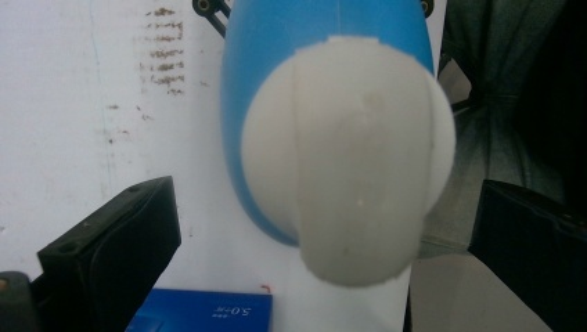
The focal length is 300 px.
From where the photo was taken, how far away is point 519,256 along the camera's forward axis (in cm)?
7.3

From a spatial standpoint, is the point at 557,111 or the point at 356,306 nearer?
the point at 356,306

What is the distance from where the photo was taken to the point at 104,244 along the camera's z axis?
60 millimetres

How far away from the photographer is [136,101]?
269mm

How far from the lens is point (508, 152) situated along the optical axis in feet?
1.29

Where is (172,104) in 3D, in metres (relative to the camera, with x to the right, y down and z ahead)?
(-0.108, -0.055, 0.269)

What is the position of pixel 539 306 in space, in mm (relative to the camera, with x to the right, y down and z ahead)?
(57, 33, 69)

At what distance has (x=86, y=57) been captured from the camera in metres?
0.26

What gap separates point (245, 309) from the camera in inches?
11.04

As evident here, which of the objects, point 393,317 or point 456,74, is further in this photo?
point 456,74

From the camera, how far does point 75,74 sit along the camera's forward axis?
26.4 cm

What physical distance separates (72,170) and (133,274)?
27.4 centimetres

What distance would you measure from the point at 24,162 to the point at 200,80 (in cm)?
18.7

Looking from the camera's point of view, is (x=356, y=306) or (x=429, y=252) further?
(x=429, y=252)

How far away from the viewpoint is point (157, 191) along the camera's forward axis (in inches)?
3.13

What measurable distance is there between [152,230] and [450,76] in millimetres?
990

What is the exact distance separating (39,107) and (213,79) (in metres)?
0.16

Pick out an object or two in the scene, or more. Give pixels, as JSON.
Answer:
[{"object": "cap", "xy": [349, 158]}]
